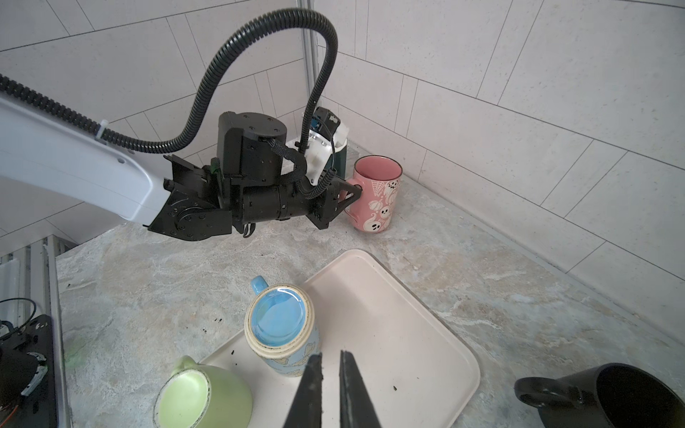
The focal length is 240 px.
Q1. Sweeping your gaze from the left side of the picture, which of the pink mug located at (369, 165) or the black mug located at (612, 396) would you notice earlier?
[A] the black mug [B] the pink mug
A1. [B]

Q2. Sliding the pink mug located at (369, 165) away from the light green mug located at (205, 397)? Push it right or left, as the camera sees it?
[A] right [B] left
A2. [A]

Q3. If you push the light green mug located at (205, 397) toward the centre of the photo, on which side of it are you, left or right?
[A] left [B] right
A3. [A]

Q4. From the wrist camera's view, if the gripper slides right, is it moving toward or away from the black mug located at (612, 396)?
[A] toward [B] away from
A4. [A]

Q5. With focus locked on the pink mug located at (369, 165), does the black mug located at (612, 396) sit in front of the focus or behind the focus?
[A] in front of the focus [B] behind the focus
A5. [A]

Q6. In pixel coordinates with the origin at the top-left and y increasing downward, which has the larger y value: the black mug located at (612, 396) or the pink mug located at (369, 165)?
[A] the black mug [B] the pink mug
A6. [A]

